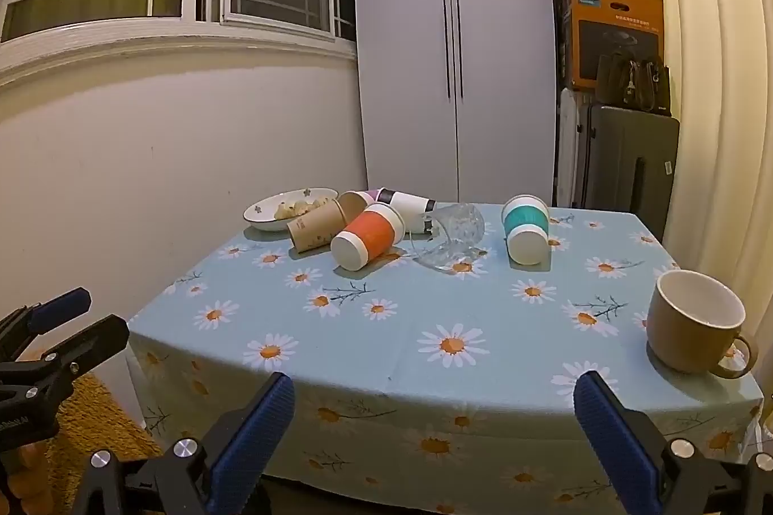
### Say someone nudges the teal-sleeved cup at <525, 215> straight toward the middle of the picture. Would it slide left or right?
left

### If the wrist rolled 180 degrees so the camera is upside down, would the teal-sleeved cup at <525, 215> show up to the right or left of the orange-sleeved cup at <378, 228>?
left

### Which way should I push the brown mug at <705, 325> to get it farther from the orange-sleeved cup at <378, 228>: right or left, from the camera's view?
right

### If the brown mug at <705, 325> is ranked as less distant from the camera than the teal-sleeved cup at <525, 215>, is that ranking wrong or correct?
correct

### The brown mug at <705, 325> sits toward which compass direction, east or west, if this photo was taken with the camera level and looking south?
west

